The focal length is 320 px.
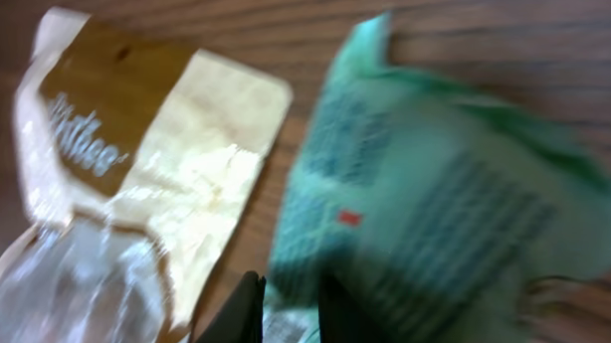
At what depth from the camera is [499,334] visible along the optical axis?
0.277 feet

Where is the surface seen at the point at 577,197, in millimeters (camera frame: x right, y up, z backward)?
(62, -6, -74)

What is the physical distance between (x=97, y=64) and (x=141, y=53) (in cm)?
2.1

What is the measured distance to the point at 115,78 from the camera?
0.128 m

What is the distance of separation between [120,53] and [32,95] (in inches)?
2.04

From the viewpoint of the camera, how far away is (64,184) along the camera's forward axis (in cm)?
13.4

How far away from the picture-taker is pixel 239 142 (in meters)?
0.118

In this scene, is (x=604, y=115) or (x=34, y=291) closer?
(x=604, y=115)

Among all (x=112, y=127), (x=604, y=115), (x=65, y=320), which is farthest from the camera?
(x=65, y=320)

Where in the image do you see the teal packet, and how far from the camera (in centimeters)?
(432, 193), 7.9 centimeters

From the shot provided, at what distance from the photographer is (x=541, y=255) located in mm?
77

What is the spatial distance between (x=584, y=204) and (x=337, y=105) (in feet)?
0.205

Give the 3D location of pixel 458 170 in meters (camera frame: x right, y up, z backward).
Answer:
(0.036, 0.000, -0.077)

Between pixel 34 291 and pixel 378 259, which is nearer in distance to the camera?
pixel 378 259

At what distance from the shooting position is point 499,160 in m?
0.076

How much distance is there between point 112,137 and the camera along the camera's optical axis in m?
0.122

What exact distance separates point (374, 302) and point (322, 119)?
0.052m

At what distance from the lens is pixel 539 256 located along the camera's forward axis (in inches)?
3.03
